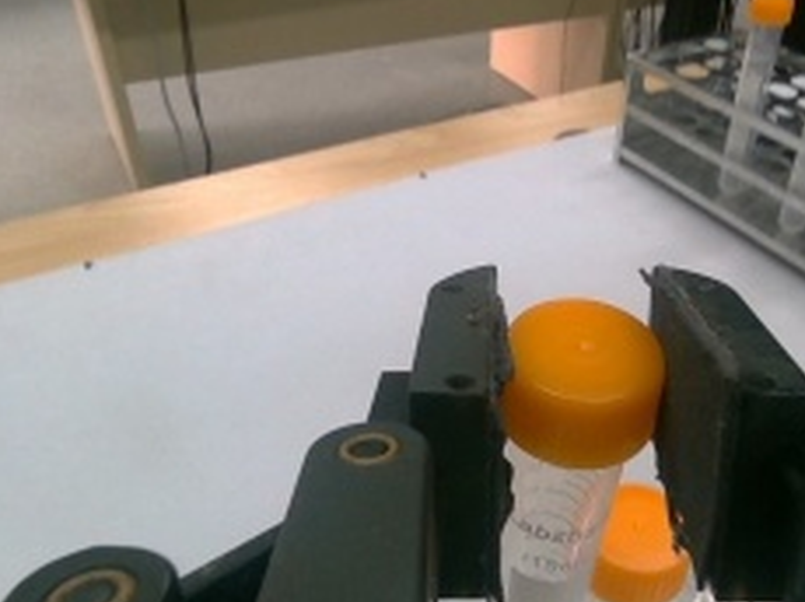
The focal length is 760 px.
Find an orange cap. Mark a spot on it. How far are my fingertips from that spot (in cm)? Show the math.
Where the fingertips would meet: pixel (563, 335), depth ≈ 11.2 cm
Orange cap: pixel (582, 393), depth ≈ 9.4 cm
Ahead = object depth − fingertip depth = 9.4 − 11.2 = -1.8 cm
Right of the fingertips ≈ 0.1 cm
Down from the fingertips ≈ 0.7 cm
Straight-line distance = √(ahead² + right² + down²) = √((-1.8)² + 0.1² + 0.7²) = 1.9 cm
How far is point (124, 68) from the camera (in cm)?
143.0
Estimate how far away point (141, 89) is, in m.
1.521
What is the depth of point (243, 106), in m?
2.179
